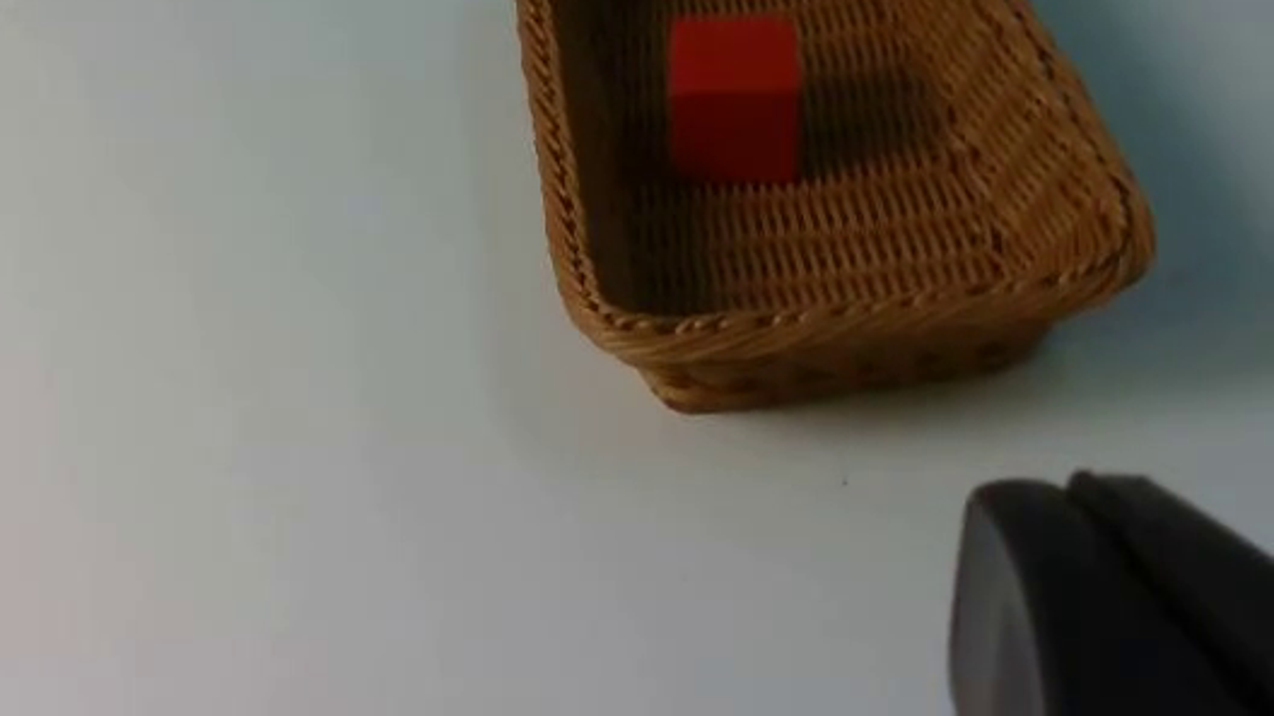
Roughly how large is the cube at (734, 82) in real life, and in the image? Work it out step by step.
Physical size ≈ 6.9 cm
Opposite edges: (734, 18), (734, 184)
Apparent size = 184 - 18 = 166 px
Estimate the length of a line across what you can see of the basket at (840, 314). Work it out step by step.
Physical size ≈ 20.0 cm
Opposite edges: (540, 160), (1079, 80)
Apparent size = sqrt((1079 - 540)^2 + (160 - 80)^2) = 545 px
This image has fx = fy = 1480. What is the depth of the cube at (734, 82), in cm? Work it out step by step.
Depth = focal length * physical size / apparent size = 1480 * 6.9 / 166 = 61.5 cm
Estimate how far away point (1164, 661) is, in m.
0.091
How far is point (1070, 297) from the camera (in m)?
0.483
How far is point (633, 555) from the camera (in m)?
0.503
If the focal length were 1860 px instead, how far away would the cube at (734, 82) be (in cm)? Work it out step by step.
Depth = focal length * physical size / apparent size = 1860 * 6.9 / 166 = 77.3 cm
